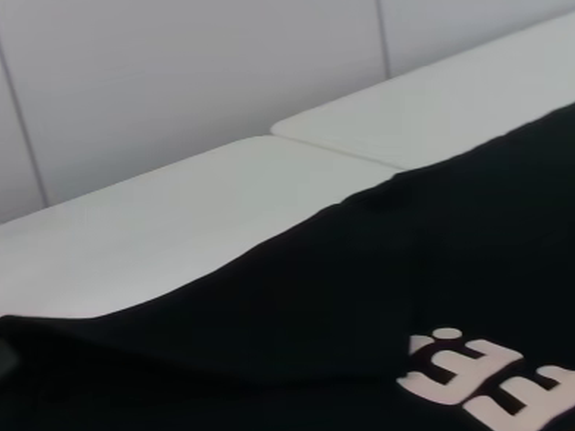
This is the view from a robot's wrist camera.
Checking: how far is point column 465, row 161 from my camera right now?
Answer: about 68.1 cm
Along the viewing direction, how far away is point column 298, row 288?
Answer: about 52.8 cm
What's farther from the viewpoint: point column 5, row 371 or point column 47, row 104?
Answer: point column 47, row 104
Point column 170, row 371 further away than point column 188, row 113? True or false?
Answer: false
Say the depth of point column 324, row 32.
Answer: about 93.0 cm
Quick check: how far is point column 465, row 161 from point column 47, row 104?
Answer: about 38.5 cm
